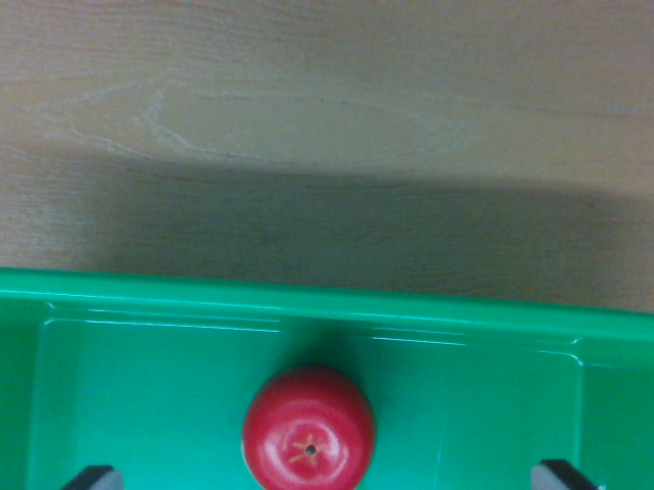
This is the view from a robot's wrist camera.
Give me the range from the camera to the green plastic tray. 39.6 centimetres
